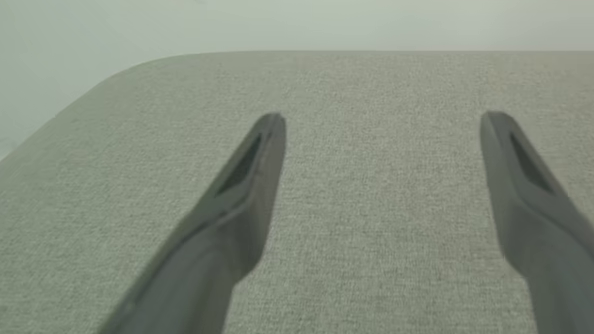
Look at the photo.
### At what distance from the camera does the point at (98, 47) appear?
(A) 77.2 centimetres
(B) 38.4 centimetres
(A)

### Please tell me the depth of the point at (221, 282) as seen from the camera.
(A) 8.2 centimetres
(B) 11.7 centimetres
(A)

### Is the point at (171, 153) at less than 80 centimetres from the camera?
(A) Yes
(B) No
(A)

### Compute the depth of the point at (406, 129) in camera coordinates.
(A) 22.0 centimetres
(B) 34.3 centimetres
(B)

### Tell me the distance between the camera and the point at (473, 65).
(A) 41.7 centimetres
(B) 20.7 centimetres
(A)

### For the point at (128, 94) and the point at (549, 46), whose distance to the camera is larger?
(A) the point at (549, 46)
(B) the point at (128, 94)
(A)

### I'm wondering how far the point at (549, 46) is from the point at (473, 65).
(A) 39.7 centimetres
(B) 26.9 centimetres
(B)

